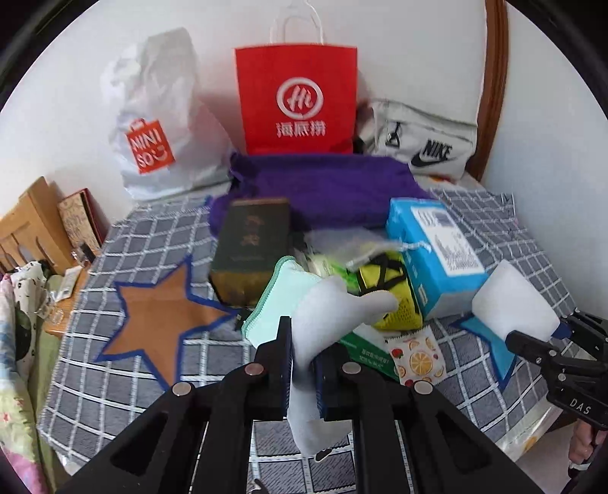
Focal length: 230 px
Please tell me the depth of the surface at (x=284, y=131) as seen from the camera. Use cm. 40.8 cm
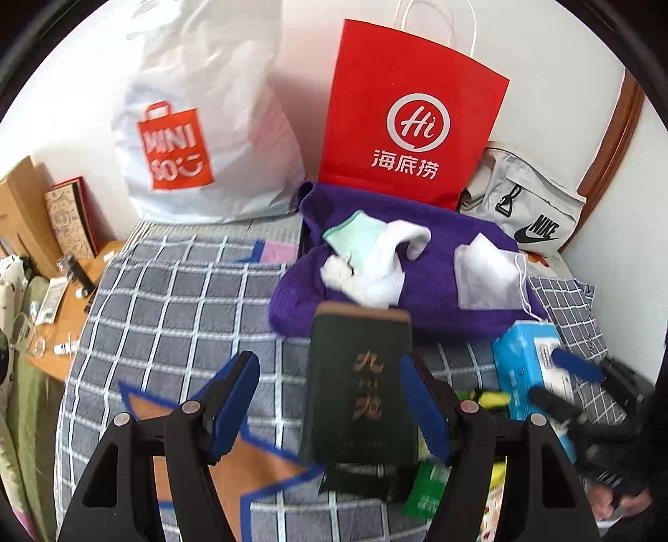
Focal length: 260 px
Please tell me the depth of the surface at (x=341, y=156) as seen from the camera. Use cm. 31.0 cm
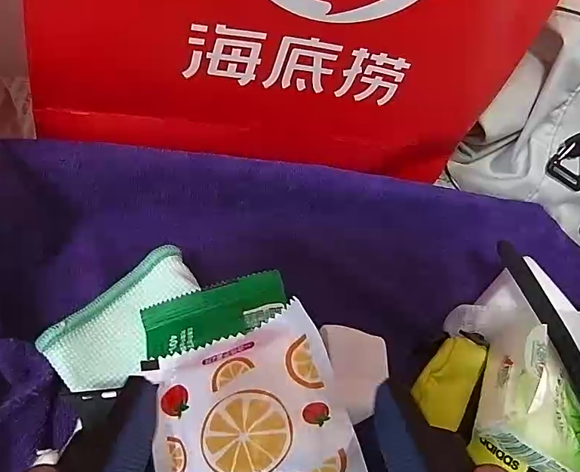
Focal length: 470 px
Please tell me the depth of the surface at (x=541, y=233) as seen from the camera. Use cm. 27.4 cm
